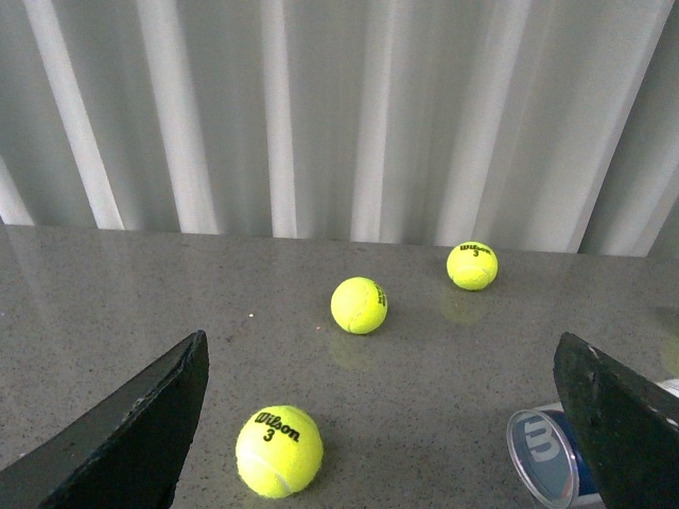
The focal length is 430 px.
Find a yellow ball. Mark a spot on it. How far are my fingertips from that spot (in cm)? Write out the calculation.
Where the fingertips would meet: pixel (376, 350), depth ≈ 10.2 cm
Yellow ball: pixel (279, 445), depth ≈ 31.5 cm
Ahead = object depth - fingertip depth = 31.5 - 10.2 = 21.3 cm
Right of the fingertips ≈ -5.3 cm
Down from the fingertips ≈ 11.7 cm
Total distance = √(ahead² + right² + down²) = √(21.3² + (-5.3)² + 11.7²) = 24.9 cm
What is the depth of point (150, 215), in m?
0.727
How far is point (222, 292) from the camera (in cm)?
56.9
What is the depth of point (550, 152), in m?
0.636
